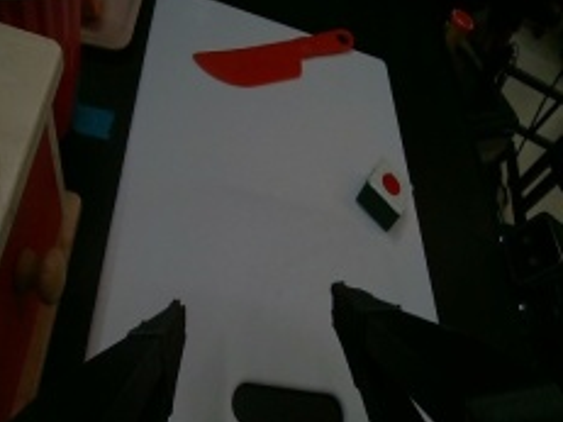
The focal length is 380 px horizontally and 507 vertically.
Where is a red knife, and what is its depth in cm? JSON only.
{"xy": [259, 64], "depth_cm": 41.2}
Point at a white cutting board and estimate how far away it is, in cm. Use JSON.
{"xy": [240, 206], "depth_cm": 33.0}
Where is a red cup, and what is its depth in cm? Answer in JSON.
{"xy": [35, 6], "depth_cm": 21.6}
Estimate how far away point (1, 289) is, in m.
0.180
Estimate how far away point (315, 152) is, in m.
0.382
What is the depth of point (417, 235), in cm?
37.5
